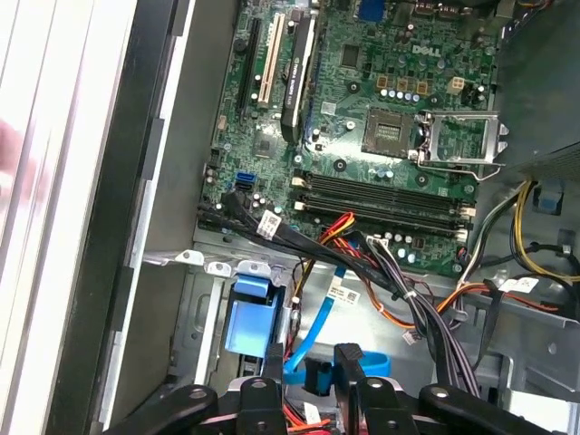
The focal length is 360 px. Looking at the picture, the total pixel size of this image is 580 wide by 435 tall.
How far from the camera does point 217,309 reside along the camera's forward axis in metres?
0.188

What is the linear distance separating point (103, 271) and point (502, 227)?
325mm

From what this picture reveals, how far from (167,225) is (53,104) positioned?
0.743ft

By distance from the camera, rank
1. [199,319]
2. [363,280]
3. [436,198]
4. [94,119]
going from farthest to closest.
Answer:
1. [94,119]
2. [199,319]
3. [436,198]
4. [363,280]

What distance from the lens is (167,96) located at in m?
0.183

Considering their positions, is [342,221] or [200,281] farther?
[200,281]

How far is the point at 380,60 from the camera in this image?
0.334m

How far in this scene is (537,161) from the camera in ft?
0.853

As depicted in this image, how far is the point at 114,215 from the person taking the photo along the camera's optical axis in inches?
6.82

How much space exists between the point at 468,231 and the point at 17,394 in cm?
45.0

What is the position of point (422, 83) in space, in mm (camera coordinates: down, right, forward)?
(-124, 122, 323)

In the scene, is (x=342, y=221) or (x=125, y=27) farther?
(x=125, y=27)

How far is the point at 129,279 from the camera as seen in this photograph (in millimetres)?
177

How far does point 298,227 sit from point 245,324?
152 mm

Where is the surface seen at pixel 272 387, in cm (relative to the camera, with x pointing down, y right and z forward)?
(5.2, -0.5, 11.3)

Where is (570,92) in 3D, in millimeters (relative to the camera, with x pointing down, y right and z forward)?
(-84, 184, 232)

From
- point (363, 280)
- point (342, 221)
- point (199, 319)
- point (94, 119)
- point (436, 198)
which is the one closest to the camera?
point (342, 221)

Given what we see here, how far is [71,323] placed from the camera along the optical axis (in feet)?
0.560

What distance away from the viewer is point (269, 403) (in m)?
0.103

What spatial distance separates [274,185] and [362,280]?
0.116m

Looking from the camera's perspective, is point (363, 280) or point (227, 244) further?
point (227, 244)

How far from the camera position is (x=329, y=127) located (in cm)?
33.2

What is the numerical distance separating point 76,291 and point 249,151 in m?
0.200
